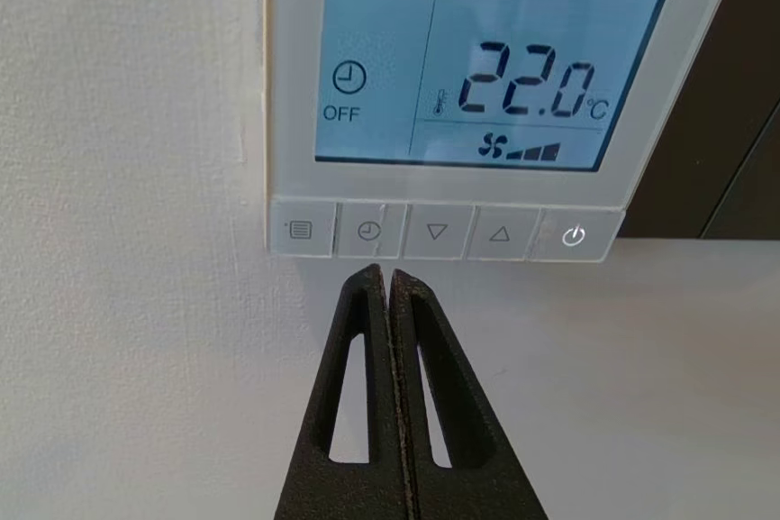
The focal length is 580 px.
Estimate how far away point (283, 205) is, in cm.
13.1
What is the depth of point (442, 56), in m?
0.114
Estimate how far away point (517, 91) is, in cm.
12.0
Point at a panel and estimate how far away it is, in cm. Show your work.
Pixel: (294, 83)
Endpoints: (268, 118), (667, 118)
Span in pixels = 667 − 268 = 399 px
Physical span ≈ 8.5 cm
Depth = focal length × physical span / span in pixels = 580 × 8.5 / 399 = 12.4 cm
